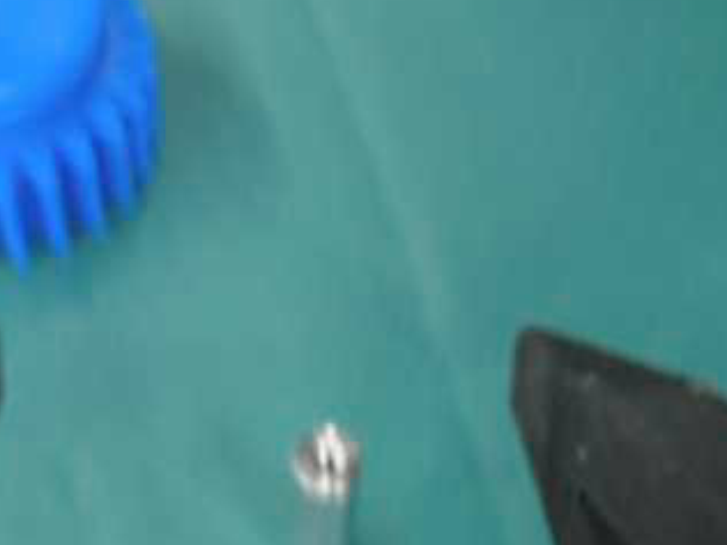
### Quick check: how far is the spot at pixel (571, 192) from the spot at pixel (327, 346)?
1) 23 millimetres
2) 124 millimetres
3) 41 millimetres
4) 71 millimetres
4

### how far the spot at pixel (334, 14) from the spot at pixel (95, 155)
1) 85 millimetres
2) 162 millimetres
1

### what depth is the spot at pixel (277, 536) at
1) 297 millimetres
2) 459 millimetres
1

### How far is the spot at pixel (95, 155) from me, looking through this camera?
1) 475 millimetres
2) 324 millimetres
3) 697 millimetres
2

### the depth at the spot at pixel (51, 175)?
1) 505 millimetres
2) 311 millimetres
2

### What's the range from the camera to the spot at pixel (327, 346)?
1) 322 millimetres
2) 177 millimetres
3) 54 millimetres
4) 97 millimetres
1

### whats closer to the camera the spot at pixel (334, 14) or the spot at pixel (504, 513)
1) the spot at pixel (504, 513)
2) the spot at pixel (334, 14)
1

